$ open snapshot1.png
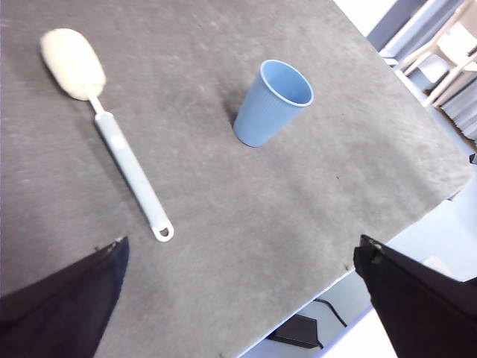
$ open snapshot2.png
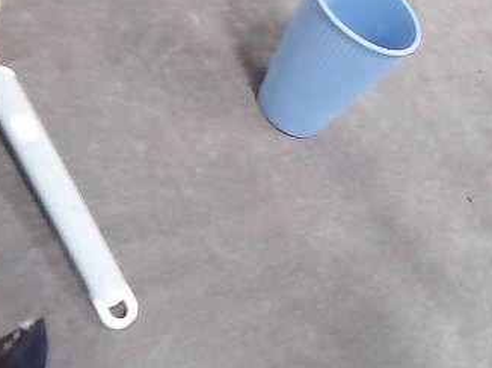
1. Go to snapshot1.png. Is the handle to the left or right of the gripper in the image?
left
